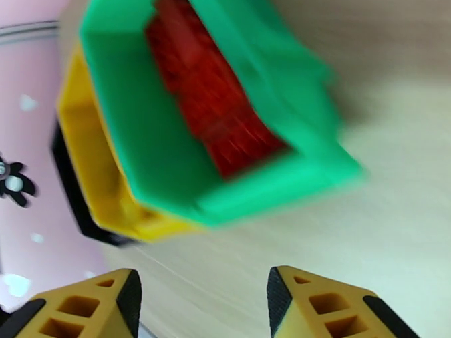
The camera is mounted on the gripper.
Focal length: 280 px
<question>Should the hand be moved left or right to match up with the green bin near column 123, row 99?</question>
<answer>Left</answer>
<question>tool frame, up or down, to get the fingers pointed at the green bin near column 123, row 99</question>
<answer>Up</answer>
